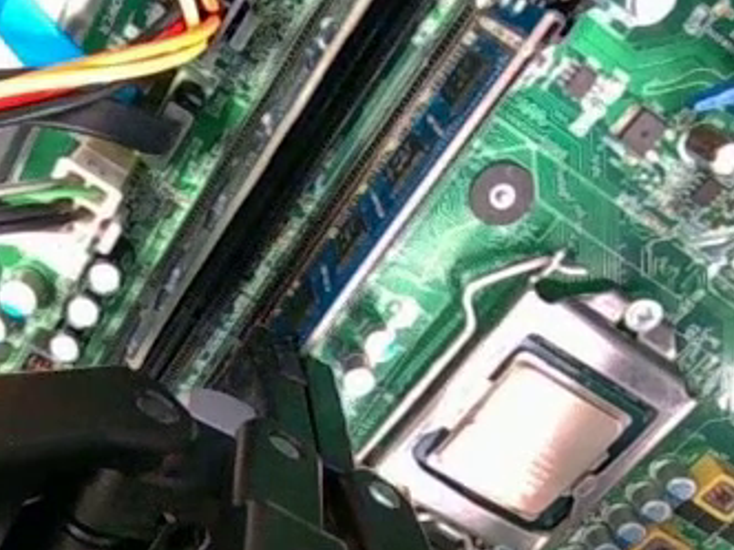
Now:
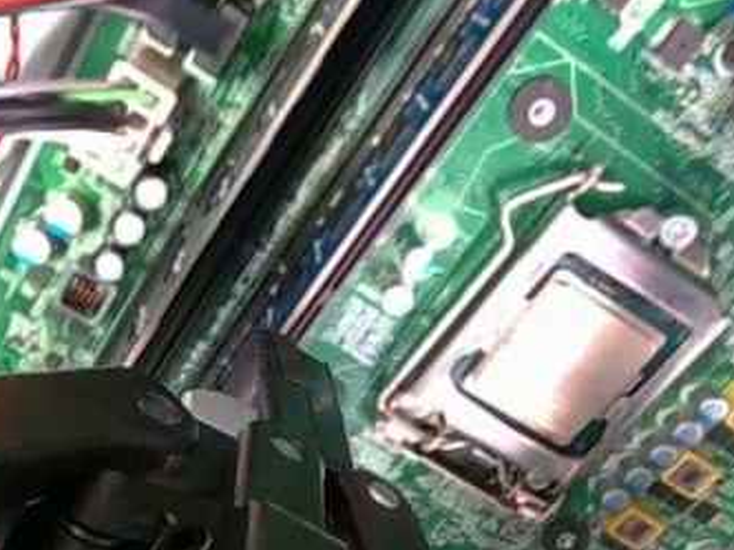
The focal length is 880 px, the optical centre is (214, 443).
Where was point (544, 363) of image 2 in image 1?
[509, 442]
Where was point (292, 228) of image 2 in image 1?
[251, 307]
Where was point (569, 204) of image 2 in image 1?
[531, 287]
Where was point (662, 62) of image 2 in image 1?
[624, 149]
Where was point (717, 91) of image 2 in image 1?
[681, 177]
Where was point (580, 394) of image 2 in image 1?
[546, 471]
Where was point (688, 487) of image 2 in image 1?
out of view
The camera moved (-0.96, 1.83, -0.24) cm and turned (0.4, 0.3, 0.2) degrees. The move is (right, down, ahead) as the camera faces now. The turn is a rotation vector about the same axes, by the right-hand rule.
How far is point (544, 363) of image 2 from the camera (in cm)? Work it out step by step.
Match in image 1: (509, 442)
Lens distortion: small
With the camera's turn undone = (509, 442) rotated by (-0.4, -0.3, -0.2) degrees = (504, 447)
Parallax in y = 447 − 363 = 84 px
Pixels from centre = 447 − 443 = 4 px
Depth = (focal length × move down − pixels from centre × move ahead) ÷ parallax = (880 × 1.83 − 4 × (-0.24)) ÷ 84 = (1610.4 − (-0.96)) ÷ 84 = 1611.36 ÷ 84 = 19.2 cm
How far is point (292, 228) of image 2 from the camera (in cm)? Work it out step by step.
Match in image 1: (251, 307)
Lens distortion: small
With the camera's turn undone = (251, 307) rotated by (-0.4, -0.3, -0.2) degrees = (246, 313)
Parallax in y = 313 − 228 = 85 px
Pixels from centre = 313 − 443 = -130 px
Depth = (focal length × move down − pixels from centre × move ahead) ÷ parallax = (880 × 1.83 − (-130) × (-0.24)) ÷ 85 = (1610.4 − 31.2) ÷ 85 = 1579.2 ÷ 85 = 18.6 cm
